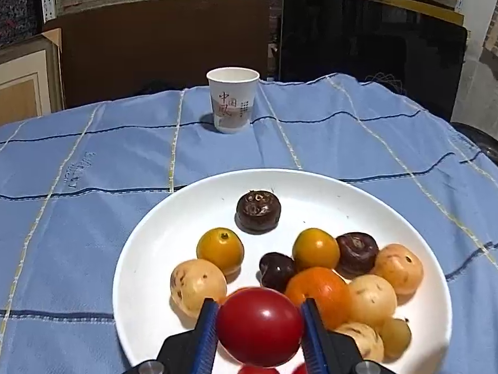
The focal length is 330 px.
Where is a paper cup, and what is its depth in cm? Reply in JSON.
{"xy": [231, 86], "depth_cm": 39.8}
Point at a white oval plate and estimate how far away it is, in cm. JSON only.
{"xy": [167, 234], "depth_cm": 26.7}
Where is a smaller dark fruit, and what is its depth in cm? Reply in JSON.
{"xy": [358, 248], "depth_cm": 26.3}
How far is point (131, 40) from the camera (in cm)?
101.1
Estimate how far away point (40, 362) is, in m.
0.193
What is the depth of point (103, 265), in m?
0.267
